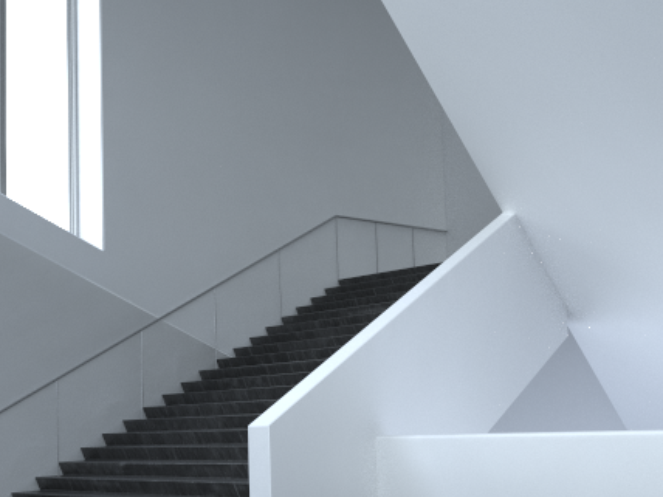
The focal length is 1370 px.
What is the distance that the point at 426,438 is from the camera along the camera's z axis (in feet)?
42.1

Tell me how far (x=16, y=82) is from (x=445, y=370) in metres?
8.02

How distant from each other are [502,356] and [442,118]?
10900 millimetres

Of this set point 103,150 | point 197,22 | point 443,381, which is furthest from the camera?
point 197,22

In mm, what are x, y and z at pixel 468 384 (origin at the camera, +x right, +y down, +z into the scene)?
(1548, 1538, 15440)

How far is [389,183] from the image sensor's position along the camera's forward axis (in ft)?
82.0

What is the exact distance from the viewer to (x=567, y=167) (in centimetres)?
1518

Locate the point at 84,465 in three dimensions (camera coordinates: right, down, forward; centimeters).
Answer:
(-313, 277, 1797)

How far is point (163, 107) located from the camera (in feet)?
68.0

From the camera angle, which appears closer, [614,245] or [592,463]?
[592,463]

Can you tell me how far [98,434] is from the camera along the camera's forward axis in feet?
62.8

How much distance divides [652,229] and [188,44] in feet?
29.5

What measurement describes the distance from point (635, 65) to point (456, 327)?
13.0ft

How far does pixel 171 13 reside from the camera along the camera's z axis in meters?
21.1

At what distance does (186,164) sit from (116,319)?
2761 millimetres

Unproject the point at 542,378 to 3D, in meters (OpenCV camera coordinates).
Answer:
(3.72, 2.29, 23.95)

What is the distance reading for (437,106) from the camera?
26481 mm

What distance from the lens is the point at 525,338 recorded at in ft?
55.8

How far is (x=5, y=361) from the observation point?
18101 millimetres

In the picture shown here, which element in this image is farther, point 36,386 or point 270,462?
point 36,386

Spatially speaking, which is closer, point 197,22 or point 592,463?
point 592,463

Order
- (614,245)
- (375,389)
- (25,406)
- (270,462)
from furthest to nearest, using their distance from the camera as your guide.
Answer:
(25,406)
(614,245)
(375,389)
(270,462)

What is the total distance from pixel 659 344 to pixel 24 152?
29.7 ft
